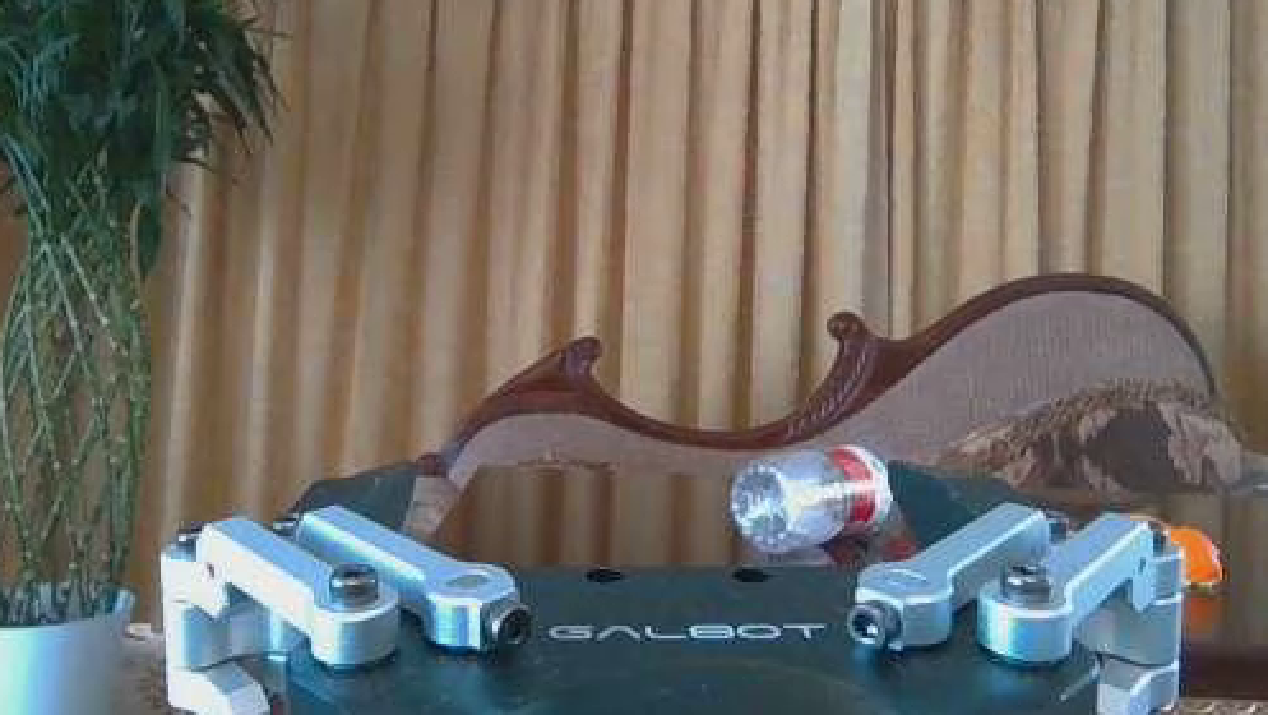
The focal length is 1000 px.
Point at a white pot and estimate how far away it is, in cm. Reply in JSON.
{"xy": [29, 688], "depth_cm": 179.4}
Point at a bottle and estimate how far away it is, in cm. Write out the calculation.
Location: (807, 496)
Edges: (800, 451), (819, 544)
Size in the image = sqrt((819 - 800)**2 + (544 - 451)**2) = 95 px
Actual size ~ 6.1 cm
Depth = focal length * actual size / size in the image = 1000 * 6.1 / 95 = 64.2 cm
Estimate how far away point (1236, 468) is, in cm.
182.3
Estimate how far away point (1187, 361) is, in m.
2.107
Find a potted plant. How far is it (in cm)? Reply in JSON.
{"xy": [80, 24], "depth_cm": 183.4}
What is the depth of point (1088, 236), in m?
2.730
